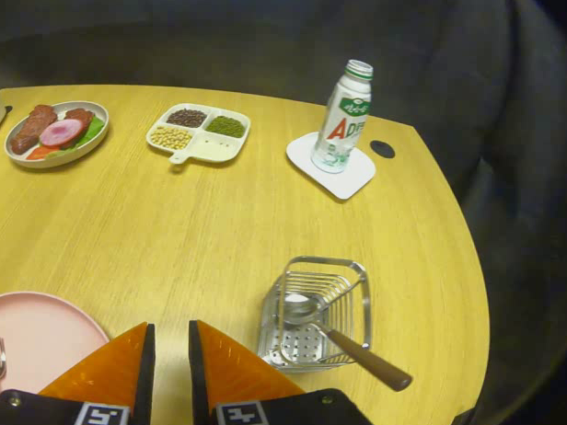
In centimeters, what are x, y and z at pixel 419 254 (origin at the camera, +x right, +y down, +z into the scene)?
(19.6, 6.4, 39.1)

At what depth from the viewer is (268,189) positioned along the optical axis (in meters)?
0.415

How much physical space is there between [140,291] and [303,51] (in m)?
0.605

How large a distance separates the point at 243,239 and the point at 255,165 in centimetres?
15.4

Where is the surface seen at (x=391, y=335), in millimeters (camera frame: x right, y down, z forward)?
(132, 149, 298)

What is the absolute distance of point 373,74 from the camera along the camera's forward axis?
0.604m

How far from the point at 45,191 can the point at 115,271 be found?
0.614 ft

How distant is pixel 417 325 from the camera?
1.026ft

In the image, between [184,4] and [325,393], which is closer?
[325,393]

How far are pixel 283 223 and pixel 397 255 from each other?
0.529ft

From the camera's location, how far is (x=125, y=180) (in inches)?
14.52

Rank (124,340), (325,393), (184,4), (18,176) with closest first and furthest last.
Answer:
(325,393), (124,340), (18,176), (184,4)

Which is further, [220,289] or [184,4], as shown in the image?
[184,4]

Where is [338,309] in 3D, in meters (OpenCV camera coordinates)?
(0.062, 0.111, 0.296)

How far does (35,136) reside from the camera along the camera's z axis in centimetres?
36.2

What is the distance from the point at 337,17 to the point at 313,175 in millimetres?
407

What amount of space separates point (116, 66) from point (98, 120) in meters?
0.270

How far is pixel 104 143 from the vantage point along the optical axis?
416 mm

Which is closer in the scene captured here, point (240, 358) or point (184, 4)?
point (240, 358)

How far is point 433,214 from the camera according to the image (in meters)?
0.457

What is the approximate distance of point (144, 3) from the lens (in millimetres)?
444

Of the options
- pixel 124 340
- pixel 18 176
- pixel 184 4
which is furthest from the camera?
pixel 184 4

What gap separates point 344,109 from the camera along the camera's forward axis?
0.380 m
